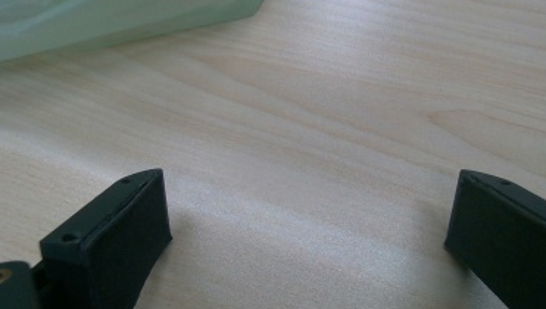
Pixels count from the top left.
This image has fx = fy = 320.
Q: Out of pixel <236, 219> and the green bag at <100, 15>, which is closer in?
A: Pixel <236, 219>.
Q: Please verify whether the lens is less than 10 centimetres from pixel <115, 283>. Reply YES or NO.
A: YES.
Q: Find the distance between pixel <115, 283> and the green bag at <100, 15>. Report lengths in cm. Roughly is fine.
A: About 13 centimetres.
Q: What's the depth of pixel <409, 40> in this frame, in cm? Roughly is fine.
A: About 14 centimetres.
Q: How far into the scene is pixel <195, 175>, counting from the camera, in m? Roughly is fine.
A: About 0.11 metres.
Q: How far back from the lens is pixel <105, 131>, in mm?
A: About 120 millimetres.
